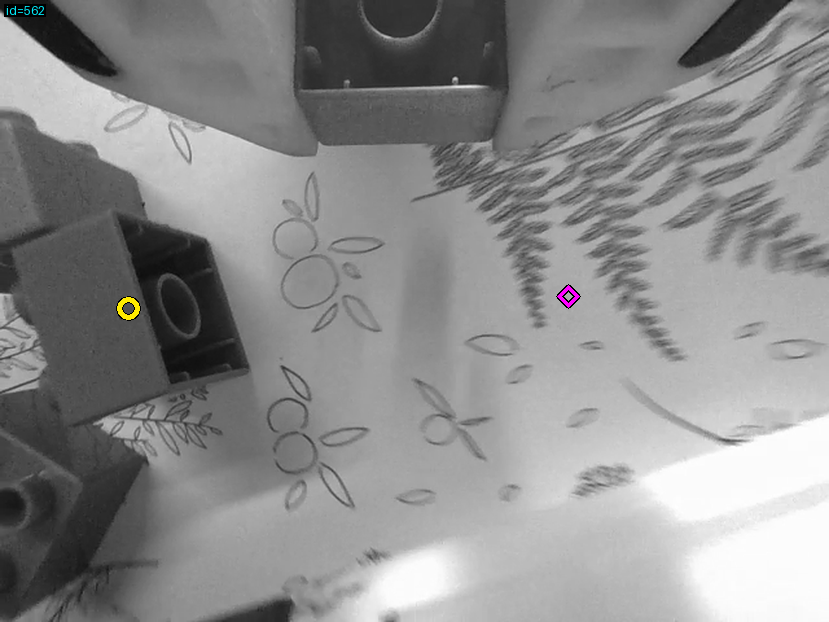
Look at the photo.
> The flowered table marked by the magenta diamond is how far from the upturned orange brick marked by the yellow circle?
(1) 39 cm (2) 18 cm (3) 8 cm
3
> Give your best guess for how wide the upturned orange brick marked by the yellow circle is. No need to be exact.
4 cm
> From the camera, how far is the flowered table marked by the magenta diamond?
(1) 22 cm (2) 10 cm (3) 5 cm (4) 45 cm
2
